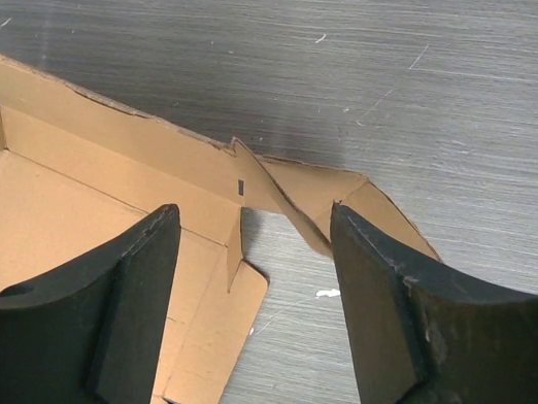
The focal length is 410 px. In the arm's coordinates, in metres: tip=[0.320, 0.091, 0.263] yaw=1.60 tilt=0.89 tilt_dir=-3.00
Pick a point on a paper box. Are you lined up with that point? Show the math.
Paper box: pixel (53, 172)
Going straight down, the gripper lands at: (289, 181)
Offset right in the picture ≈ -0.245 m
Offset up in the picture ≈ 0.008 m
Picture right, in the arm's axes = (cos(yaw), sin(yaw)) = (cos(1.60), sin(1.60)) = (-0.029, 1.000)
Picture up, in the arm's axes = (-sin(yaw), cos(yaw)) = (-1.000, -0.029)
Move = offset right × picture right + offset up × picture up = -0.245 × (-0.029, 1.000) + 0.008 × (-1.000, -0.029) = (-0.001, -0.245) m
New position = tip + move = (0.320, 0.091) + (-0.001, -0.245) = (0.319, -0.154) m
Distance to move = √((-0.001)² + (-0.245)²) = 0.245 m
Lined up (within 0.02 m)? 0.245 ≥ 0.02, so no
